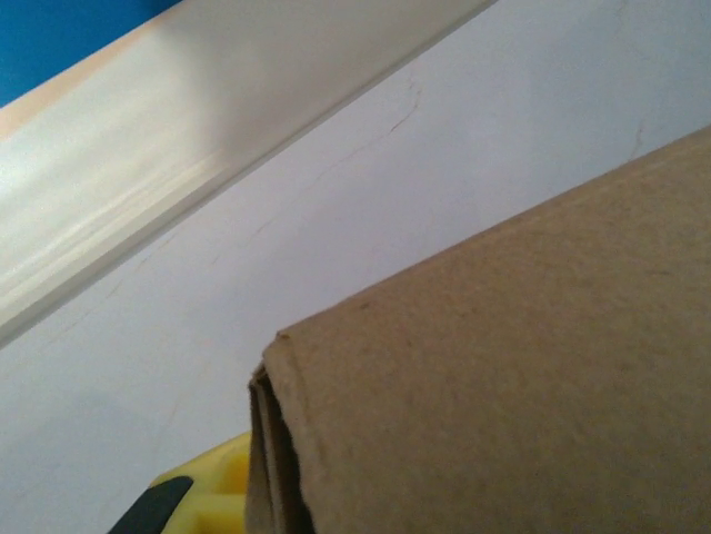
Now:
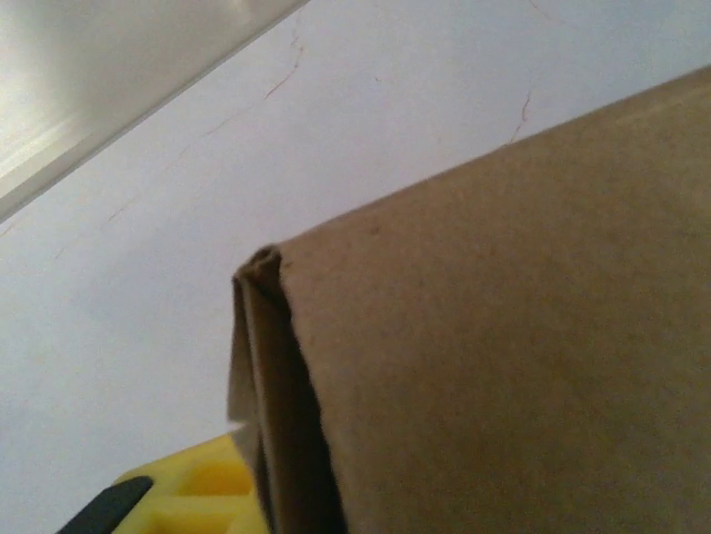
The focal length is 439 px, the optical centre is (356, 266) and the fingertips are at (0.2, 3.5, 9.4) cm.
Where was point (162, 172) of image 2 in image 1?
[299, 195]
